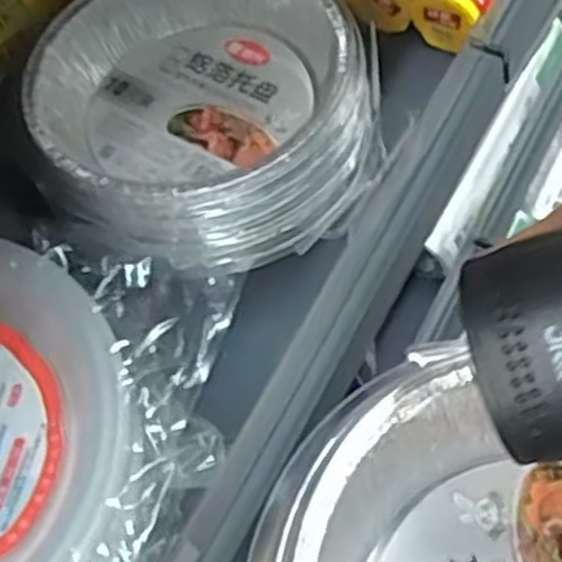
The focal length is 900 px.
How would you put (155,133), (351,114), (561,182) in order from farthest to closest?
(561,182), (155,133), (351,114)

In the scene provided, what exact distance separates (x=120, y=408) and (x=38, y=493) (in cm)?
5.7

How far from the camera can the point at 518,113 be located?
0.805 m

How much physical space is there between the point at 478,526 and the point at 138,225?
0.247 meters

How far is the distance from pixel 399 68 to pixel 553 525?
14.93 inches

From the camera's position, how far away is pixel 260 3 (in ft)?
1.750

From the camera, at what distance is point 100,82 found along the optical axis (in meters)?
0.543

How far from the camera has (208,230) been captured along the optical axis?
47.2 centimetres

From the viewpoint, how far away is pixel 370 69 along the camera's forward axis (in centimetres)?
48.2

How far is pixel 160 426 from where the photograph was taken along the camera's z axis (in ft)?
1.447

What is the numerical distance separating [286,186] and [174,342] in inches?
3.80

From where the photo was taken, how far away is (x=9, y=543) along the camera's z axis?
433mm

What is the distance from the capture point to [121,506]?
41.7 cm

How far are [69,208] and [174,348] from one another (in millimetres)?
96

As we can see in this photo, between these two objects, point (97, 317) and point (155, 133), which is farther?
point (155, 133)

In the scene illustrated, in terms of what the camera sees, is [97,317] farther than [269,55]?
No

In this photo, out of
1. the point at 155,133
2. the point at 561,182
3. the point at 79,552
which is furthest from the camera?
the point at 561,182

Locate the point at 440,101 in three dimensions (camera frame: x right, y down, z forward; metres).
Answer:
(0.100, -0.113, 0.557)

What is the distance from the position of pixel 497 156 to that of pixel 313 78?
312mm

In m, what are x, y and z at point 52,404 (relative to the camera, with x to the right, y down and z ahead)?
(-0.110, 0.060, 0.460)

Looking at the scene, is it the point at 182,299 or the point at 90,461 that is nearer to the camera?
the point at 90,461

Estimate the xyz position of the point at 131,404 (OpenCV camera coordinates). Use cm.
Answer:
(-6.9, 5.7, 43.5)

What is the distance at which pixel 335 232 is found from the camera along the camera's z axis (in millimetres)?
494
